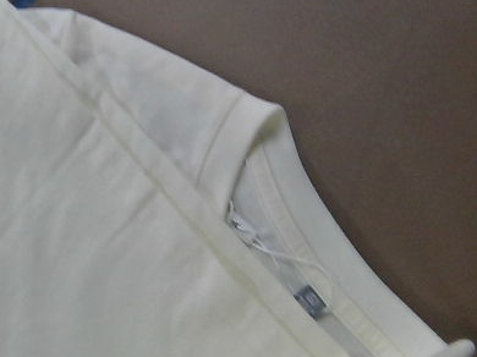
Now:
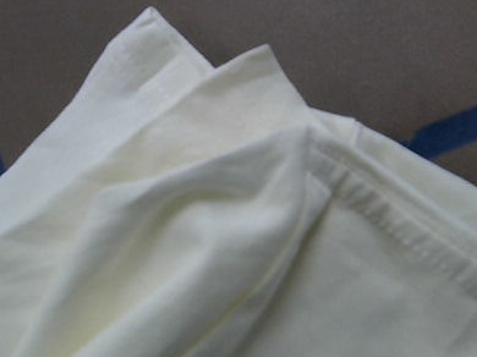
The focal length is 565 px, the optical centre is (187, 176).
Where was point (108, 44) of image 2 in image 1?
out of view
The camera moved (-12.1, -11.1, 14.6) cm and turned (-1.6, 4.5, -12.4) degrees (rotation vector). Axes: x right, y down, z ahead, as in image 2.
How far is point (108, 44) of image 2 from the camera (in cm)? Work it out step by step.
Same point in image 1: out of view, so can't triangulate
Depth by eye: about 19.8 cm
